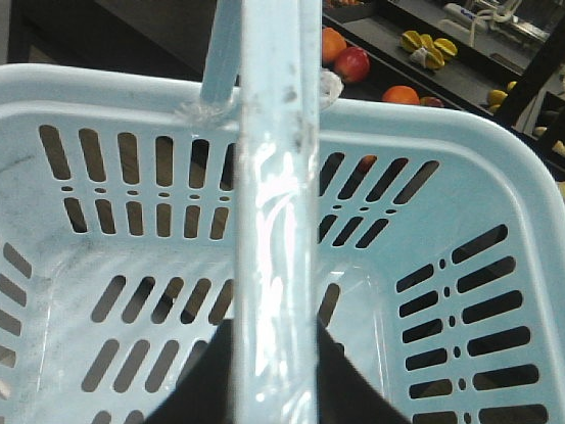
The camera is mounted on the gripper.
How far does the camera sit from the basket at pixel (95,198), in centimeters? 27.9
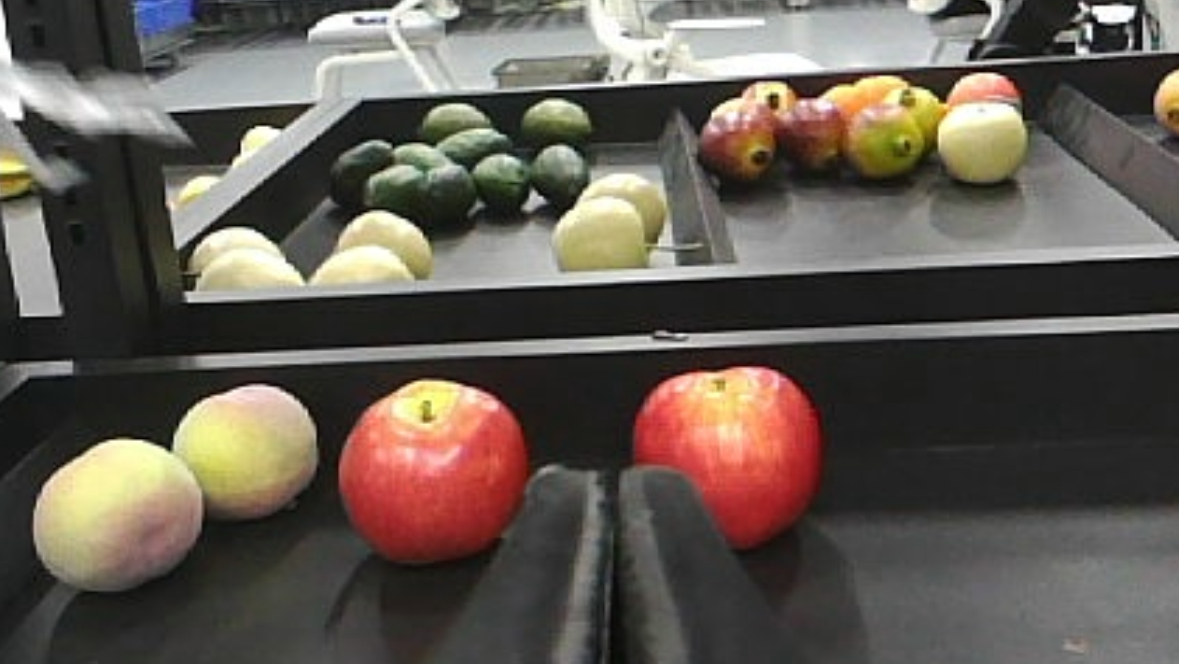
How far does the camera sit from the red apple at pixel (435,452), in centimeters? 69.6
